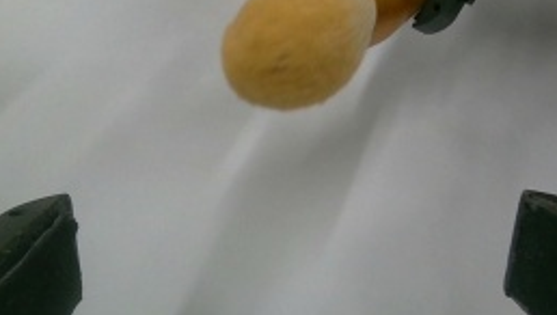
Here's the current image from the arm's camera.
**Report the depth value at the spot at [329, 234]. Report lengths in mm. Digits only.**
191

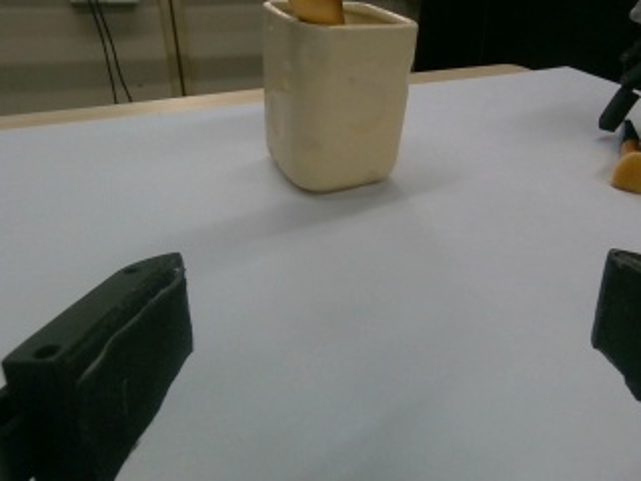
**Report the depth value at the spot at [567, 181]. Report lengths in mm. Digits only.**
341

